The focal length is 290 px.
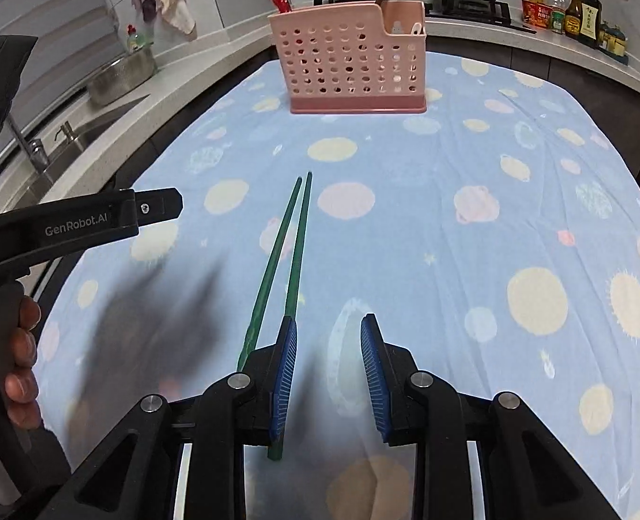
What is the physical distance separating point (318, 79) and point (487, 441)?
1.244ft

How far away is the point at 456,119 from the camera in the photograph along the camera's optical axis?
0.979ft

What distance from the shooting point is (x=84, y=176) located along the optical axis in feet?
0.973

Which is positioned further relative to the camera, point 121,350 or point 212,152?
point 212,152

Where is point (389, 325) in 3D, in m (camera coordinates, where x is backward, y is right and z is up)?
(-0.172, 0.042, -0.040)

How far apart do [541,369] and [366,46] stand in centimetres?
34.8

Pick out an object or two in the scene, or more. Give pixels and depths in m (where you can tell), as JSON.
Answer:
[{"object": "hob", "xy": [478, 9]}, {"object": "pink perforated utensil holder", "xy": [353, 63], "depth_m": 0.284}, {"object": "blue spotted tablecloth", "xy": [490, 229], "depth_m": 0.199}]

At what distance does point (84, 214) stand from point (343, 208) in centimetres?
19.2

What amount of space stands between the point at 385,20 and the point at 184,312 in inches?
15.49

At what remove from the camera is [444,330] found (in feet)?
0.535

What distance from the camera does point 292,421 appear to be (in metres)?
0.147

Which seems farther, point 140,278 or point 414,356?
point 140,278

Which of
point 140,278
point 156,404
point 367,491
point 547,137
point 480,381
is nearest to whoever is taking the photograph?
point 156,404

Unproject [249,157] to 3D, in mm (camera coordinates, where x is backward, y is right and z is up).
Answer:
(-312, -81, 115)

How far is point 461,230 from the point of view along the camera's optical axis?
0.668 feet

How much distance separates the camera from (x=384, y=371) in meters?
0.085

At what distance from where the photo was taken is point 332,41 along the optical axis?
26.6 centimetres

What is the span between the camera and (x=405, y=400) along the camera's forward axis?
0.241ft
